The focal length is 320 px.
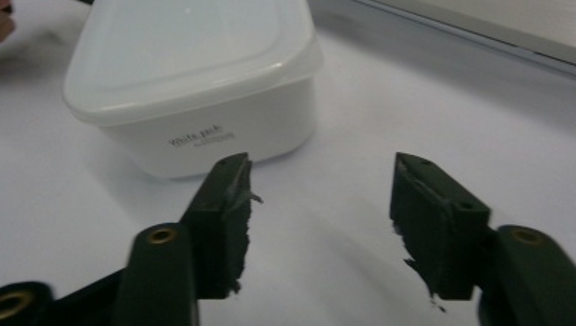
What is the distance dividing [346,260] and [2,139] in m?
0.249

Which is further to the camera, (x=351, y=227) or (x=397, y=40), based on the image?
(x=397, y=40)

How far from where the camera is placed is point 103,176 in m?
0.195

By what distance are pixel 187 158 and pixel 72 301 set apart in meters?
0.107

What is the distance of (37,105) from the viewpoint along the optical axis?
0.796ft

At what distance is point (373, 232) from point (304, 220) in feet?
0.109

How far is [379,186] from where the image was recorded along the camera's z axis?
161mm

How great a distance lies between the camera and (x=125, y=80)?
0.453ft

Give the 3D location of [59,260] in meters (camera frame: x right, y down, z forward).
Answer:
(-0.119, 0.051, 0.168)

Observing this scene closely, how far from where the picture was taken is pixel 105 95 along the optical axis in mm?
136

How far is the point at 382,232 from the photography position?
0.148m

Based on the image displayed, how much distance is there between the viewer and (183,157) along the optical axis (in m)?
0.163

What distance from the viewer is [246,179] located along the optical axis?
9.3 cm

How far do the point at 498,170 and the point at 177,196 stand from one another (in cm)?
16.7

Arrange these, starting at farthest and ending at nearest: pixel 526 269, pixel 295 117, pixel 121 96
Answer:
pixel 295 117
pixel 121 96
pixel 526 269

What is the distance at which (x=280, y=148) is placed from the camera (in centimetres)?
17.2

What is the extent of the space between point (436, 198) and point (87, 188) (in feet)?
0.633

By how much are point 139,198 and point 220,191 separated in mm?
122

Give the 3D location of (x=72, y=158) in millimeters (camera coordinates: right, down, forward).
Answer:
(-138, -3, 207)

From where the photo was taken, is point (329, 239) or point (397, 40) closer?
point (329, 239)

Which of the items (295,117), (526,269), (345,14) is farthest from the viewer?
(345,14)

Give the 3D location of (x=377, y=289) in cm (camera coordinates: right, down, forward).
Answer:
(3.8, 5.4, 13.5)
